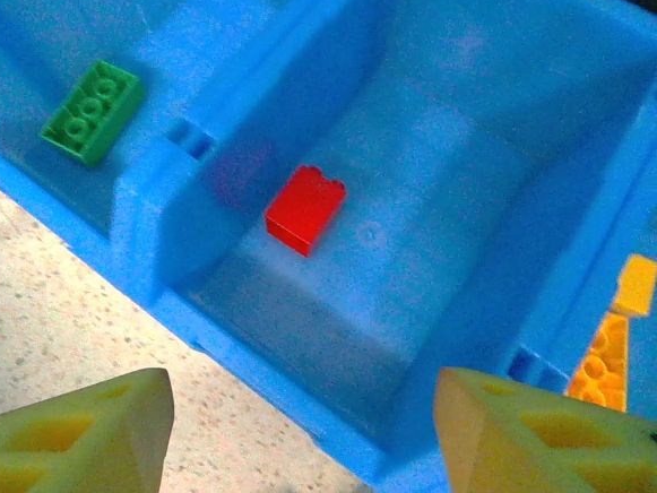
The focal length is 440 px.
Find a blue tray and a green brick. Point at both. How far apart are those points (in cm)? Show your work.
Blue tray: pixel (472, 86), depth ≈ 28.0 cm
Green brick: pixel (85, 128), depth ≈ 27.5 cm
Difference in the image plane ≈ 24.5 cm
Depth difference = 28.0 - 27.5 = 0.5 cm
Distance = √(difference in the image plane² + depth difference²) = √(24.5² + 0.5²) = 24.5 cm
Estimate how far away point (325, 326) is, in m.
0.26
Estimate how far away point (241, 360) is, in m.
0.21
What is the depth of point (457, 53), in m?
0.27
